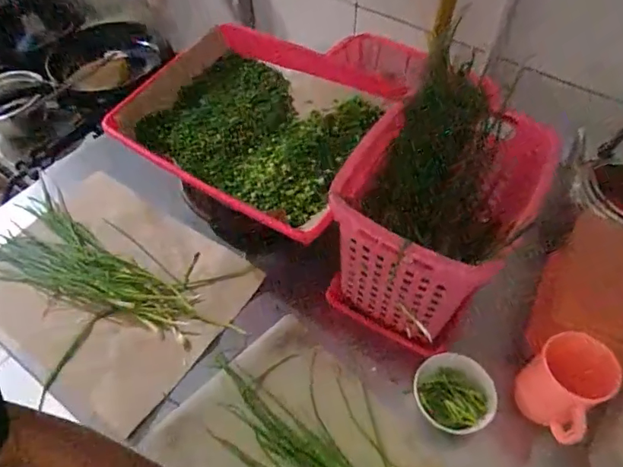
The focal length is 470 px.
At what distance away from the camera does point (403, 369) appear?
602 millimetres

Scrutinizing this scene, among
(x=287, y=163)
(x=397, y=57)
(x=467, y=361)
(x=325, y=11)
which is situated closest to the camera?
(x=467, y=361)

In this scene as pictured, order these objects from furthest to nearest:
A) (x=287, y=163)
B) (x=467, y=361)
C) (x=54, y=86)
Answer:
1. (x=54, y=86)
2. (x=287, y=163)
3. (x=467, y=361)

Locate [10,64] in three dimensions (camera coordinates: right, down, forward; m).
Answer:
(-0.824, -0.463, 1.271)

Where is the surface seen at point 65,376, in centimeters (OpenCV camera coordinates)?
(-31.7, 18.4, 59.9)

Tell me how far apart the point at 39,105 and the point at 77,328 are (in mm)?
663

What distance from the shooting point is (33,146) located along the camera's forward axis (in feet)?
3.788

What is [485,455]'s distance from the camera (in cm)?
55.1

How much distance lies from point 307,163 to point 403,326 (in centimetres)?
24.3

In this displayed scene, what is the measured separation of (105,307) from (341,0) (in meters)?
0.928

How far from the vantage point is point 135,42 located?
43.73 inches

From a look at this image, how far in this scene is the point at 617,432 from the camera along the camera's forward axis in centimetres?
53.1

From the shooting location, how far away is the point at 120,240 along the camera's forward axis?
2.386 ft

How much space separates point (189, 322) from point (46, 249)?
268mm

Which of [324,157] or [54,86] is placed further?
[54,86]

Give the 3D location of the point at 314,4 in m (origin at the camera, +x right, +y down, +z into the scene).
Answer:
(0.007, -0.573, 1.173)

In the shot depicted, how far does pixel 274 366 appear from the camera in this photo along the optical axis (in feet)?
1.965

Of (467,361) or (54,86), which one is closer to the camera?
(467,361)

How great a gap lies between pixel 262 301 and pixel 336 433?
201 mm

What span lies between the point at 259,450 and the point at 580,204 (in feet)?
1.656

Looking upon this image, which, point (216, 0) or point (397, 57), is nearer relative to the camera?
point (397, 57)

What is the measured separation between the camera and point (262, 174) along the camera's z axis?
613mm

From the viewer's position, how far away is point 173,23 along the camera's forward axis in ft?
4.443
